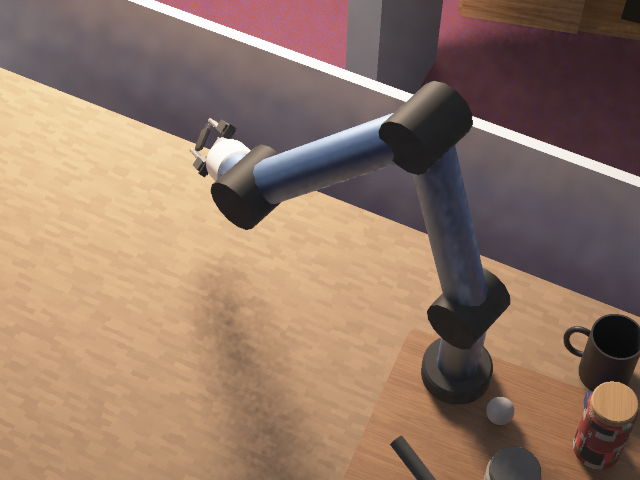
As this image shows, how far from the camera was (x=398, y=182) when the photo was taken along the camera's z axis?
242.2 centimetres

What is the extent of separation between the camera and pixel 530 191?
227.4 centimetres

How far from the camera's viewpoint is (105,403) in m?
2.05

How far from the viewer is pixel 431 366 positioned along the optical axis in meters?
2.06

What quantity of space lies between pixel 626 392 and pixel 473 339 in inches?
9.24

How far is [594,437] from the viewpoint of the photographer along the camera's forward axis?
1.92 m

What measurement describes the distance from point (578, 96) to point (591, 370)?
1450 mm

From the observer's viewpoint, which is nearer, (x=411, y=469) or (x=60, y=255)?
(x=411, y=469)

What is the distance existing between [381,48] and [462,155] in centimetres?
65.9

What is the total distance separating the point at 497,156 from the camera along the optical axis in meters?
2.24

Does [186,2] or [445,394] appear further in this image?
[186,2]

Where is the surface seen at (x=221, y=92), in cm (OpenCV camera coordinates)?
(-18.2, -27.3, 245.7)

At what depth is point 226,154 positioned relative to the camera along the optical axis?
76.31 inches

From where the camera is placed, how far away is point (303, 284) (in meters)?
2.18

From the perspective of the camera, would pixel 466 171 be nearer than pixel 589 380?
No

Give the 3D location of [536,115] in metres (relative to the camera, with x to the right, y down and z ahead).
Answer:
(0.540, -0.311, 3.314)

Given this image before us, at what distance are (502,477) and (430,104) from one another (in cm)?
55.3
